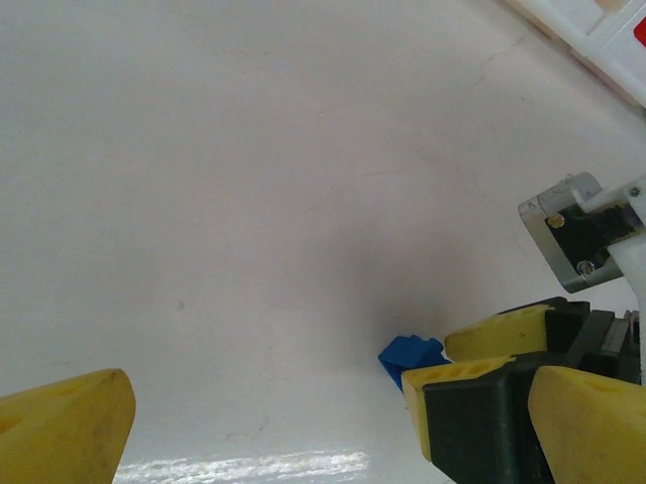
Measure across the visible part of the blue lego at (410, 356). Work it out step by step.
True size: about 3.4 cm
Edges: (387, 370), (439, 340)
Size in pixels = sqrt((439 - 387)^2 + (370 - 340)^2) = 60 px
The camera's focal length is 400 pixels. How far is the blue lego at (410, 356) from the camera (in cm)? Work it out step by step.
Distance = focal length * true size / size in pixels = 400 * 3.4 / 60 = 22.7 cm
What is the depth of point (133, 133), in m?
0.182
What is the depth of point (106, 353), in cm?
16.8
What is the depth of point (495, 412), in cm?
14.3
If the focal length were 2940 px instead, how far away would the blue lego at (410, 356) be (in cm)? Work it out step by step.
Distance = focal length * true size / size in pixels = 2940 * 3.4 / 60 = 166.6 cm
